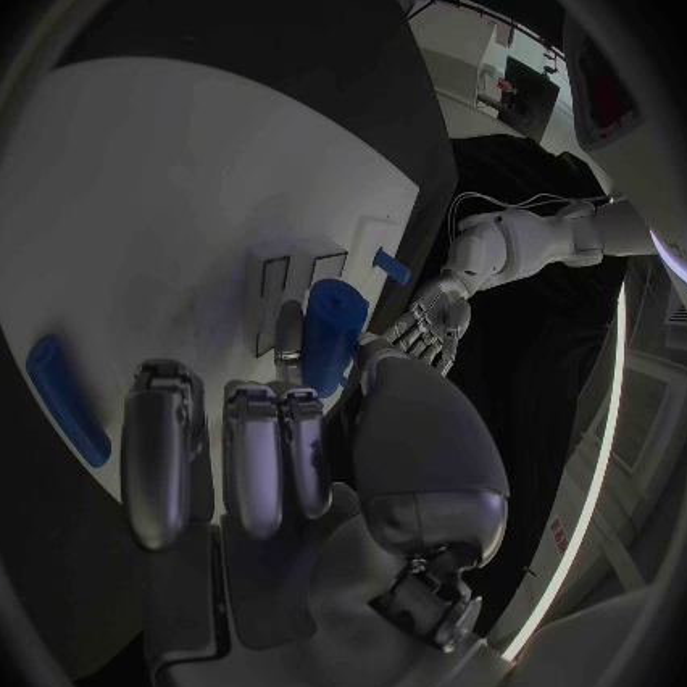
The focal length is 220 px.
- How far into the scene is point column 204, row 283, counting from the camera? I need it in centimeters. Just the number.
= 8.5
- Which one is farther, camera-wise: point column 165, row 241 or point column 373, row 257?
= point column 373, row 257
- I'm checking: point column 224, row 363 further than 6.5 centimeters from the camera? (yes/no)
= yes
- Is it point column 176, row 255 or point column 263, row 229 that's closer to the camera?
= point column 176, row 255
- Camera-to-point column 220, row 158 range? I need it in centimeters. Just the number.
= 6.4
